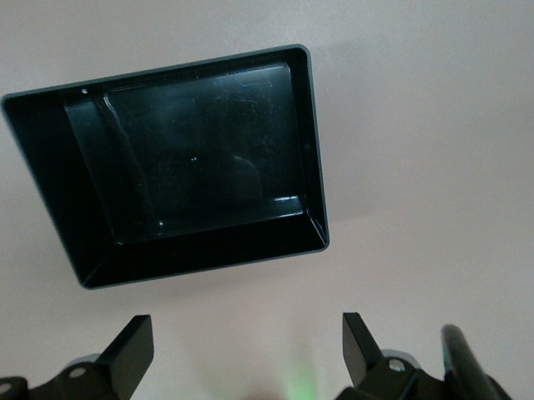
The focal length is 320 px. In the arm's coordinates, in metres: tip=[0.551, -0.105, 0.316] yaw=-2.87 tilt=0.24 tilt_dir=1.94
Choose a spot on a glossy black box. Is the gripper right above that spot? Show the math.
Glossy black box: at (192, 158)
Going straight down, the gripper lands at: (253, 163)
Error right in the image ≈ -0.087 m
Error up in the image ≈ 0.010 m
Image right, in the arm's axes = (cos(yaw), sin(yaw)) = (cos(-2.87), sin(-2.87)) = (-0.963, -0.268)
Image up, in the arm's axes = (-sin(yaw), cos(yaw)) = (0.268, -0.963)
Move = error right * image right + error up * image up = -0.087 * (-0.963, -0.268) + 0.010 * (0.268, -0.963) = (0.086, 0.014) m
Goal = tip + move = (0.551, -0.105) + (0.086, 0.014) = (0.637, -0.091) m
Length of the move = sqrt(0.086^2 + 0.014^2) = 0.087 m
Lined up (within 0.02 m)? 0.087 >= 0.02, so no
